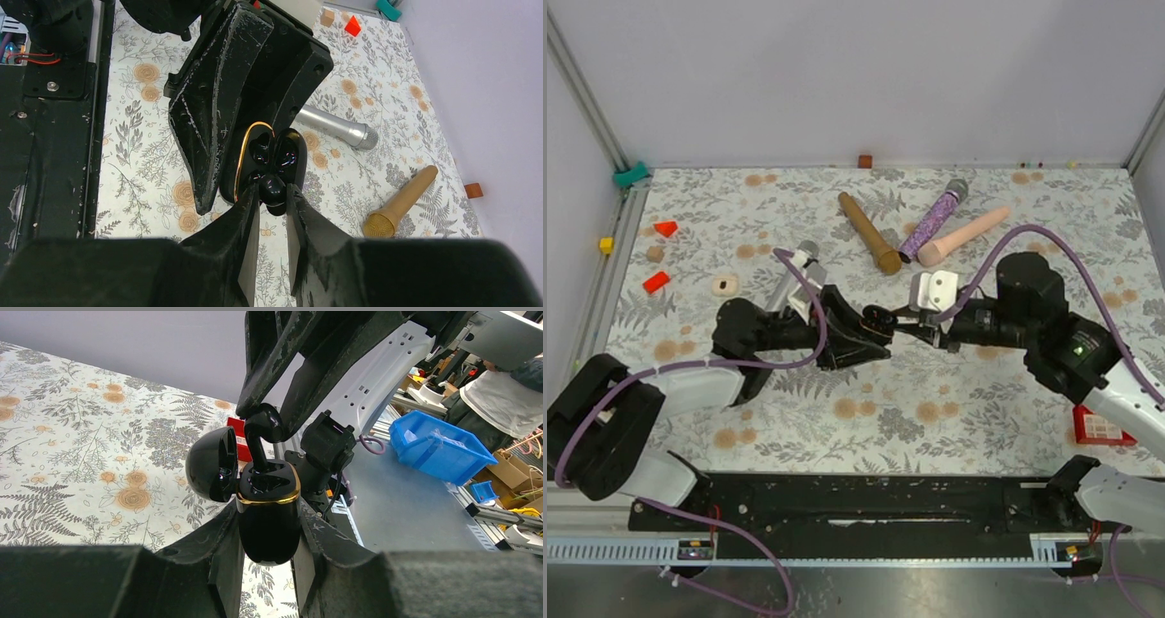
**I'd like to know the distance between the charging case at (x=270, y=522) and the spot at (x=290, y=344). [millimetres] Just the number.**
70

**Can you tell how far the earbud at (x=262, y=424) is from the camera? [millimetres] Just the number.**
111

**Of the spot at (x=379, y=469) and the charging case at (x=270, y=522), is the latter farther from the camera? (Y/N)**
N

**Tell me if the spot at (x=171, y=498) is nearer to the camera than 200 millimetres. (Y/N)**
N

